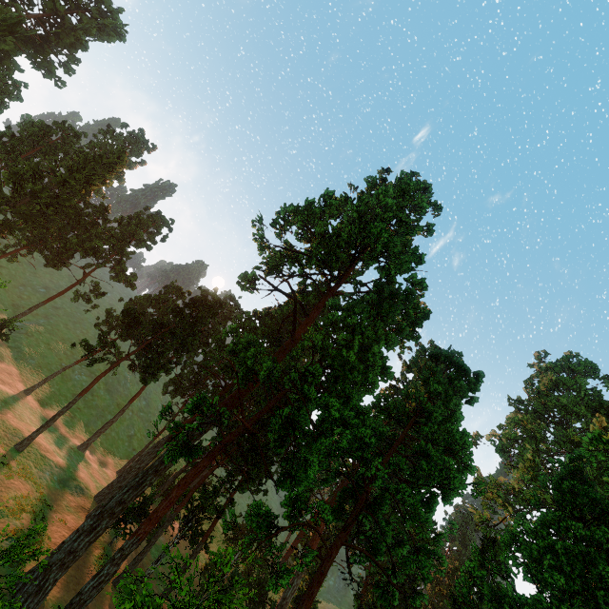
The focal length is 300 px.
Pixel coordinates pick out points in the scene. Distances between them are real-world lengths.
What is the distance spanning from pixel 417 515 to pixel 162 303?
44.1 meters

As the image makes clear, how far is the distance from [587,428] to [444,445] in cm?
3946

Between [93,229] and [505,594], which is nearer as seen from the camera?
[505,594]

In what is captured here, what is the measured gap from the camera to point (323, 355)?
66.7ft

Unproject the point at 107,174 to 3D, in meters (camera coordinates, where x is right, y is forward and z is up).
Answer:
(-35.12, 54.16, 23.10)

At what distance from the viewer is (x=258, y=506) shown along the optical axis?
15711 mm

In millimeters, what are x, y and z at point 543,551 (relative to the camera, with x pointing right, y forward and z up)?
(10389, 13219, -10720)

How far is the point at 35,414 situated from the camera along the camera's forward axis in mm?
37312

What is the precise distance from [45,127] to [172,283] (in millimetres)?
32555

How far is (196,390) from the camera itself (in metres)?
48.0

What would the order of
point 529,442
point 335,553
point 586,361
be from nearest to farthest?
point 335,553
point 529,442
point 586,361

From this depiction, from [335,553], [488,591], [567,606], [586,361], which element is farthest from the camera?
[586,361]

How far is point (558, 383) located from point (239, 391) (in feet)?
177

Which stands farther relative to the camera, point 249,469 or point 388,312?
point 249,469

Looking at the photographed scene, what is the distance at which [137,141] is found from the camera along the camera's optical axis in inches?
2459

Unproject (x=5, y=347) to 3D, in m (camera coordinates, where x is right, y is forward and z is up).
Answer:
(-43.12, 43.88, -6.24)

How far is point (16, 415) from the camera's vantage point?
106 feet

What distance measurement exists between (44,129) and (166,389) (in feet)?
155

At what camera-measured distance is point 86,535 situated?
19.0 metres

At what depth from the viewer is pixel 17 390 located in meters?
38.1

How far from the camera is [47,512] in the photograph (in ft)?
83.3

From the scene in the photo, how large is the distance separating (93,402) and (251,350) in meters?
48.8

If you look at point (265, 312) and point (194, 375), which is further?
point (194, 375)
